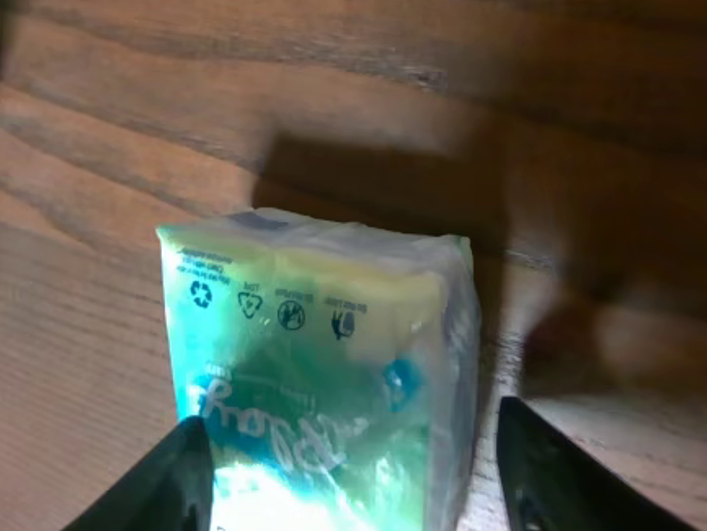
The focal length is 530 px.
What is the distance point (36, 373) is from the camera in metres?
0.166

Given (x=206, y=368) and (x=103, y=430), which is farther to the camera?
(x=103, y=430)

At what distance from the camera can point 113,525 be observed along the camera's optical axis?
6.0 centimetres

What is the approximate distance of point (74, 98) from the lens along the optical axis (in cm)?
12.3

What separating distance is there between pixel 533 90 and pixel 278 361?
5.9cm

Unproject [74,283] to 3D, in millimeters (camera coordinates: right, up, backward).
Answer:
(-77, -5, -144)

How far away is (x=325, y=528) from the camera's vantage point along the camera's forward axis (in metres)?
0.090

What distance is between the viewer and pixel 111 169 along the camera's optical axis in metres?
0.125

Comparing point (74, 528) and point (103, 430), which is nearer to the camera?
point (74, 528)

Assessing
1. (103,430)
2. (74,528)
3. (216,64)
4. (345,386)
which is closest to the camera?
(74,528)

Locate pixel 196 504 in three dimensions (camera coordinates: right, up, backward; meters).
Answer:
(-0.026, -0.039, -0.086)

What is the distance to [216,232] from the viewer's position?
87 millimetres

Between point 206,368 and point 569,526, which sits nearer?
point 569,526

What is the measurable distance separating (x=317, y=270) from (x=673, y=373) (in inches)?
2.51

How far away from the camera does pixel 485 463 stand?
0.112m

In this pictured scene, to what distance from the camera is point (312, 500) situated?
0.293 ft

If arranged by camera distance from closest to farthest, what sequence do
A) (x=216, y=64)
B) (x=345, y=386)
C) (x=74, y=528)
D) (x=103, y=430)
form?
(x=74, y=528) → (x=345, y=386) → (x=216, y=64) → (x=103, y=430)

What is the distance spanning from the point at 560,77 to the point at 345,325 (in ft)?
0.168

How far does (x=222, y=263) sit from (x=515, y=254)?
0.167ft

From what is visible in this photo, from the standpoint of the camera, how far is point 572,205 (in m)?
0.089

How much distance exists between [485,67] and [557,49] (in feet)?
0.036

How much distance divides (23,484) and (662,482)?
20.6 centimetres

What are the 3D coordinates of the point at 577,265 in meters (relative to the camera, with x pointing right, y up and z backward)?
(0.038, 0.000, -0.092)
